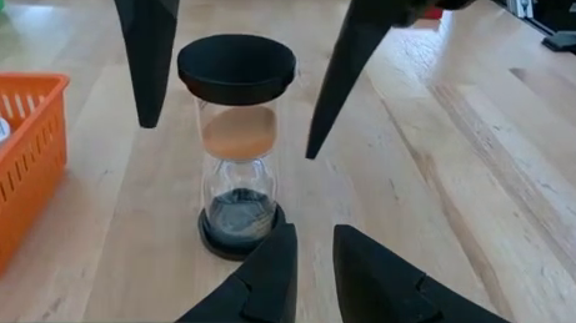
Input: Which one's further back, the spot at pixel x=571, y=230 or the spot at pixel x=387, y=69?
Output: The spot at pixel x=387, y=69.
Input: Which one's further back, the spot at pixel x=261, y=260 or the spot at pixel x=155, y=56?
Output: The spot at pixel x=155, y=56.
Input: Which one's further back, the spot at pixel x=190, y=86 or the spot at pixel x=362, y=218?
Output: The spot at pixel x=362, y=218.
Input: Say the depth of the spot at pixel x=274, y=57.
Output: Around 158 mm.
